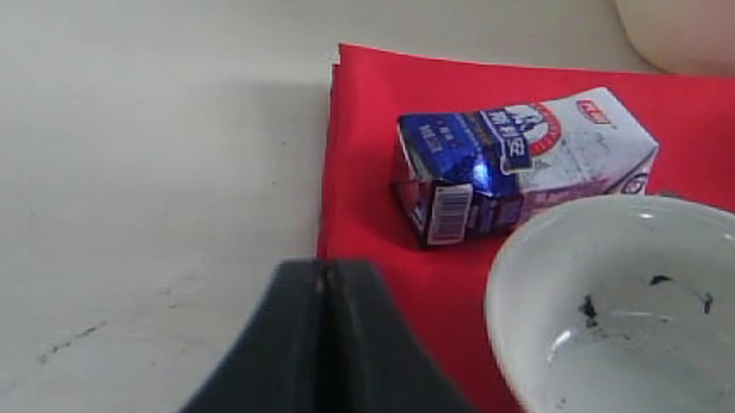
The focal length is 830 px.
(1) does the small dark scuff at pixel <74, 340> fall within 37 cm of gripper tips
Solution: yep
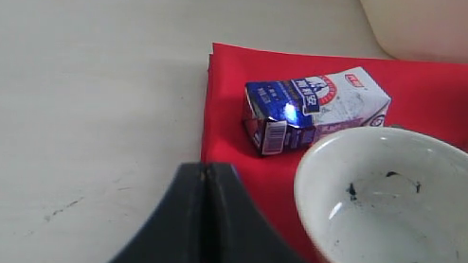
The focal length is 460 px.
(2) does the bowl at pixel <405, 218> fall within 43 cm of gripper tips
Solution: yep
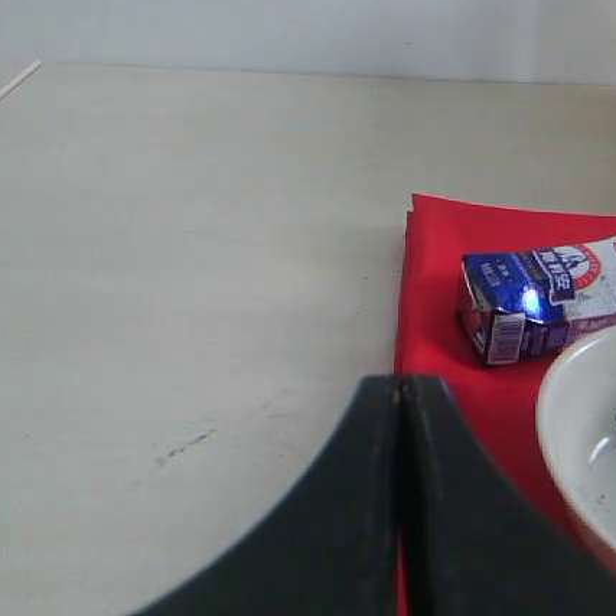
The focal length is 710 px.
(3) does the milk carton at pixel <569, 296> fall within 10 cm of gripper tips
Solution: nope
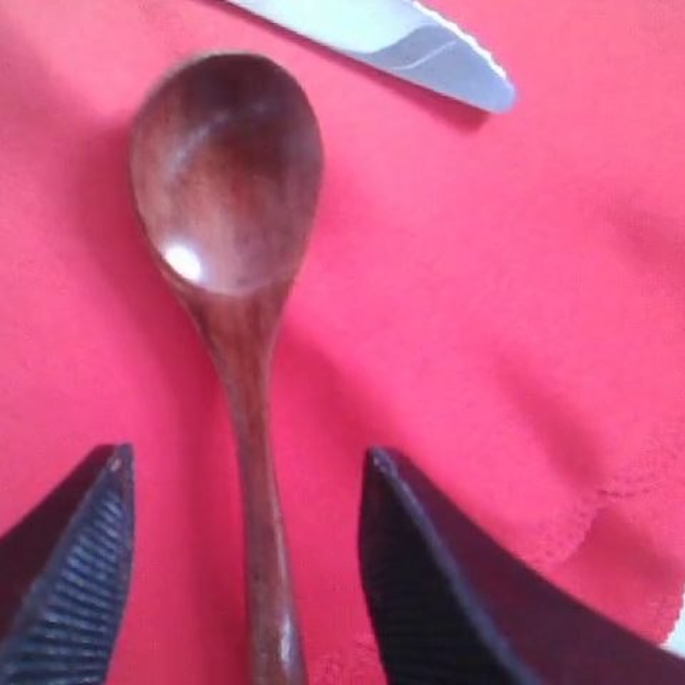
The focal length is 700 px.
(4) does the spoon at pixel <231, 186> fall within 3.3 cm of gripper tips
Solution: nope
